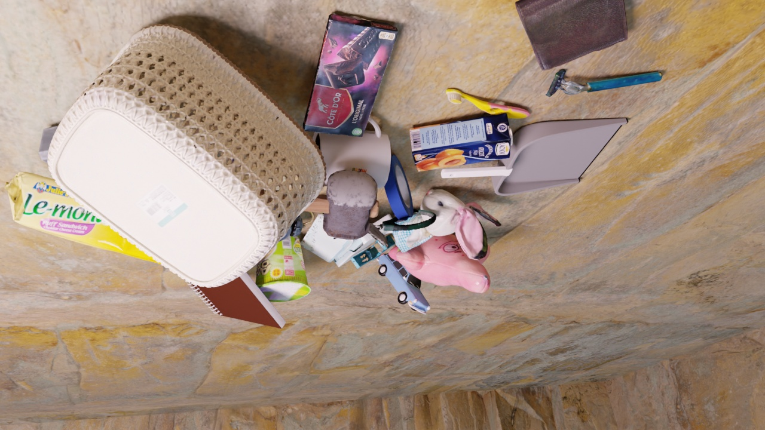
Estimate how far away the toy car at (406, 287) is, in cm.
106.5
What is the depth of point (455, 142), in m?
0.713
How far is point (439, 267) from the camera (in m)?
0.935
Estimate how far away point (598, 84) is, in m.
0.671
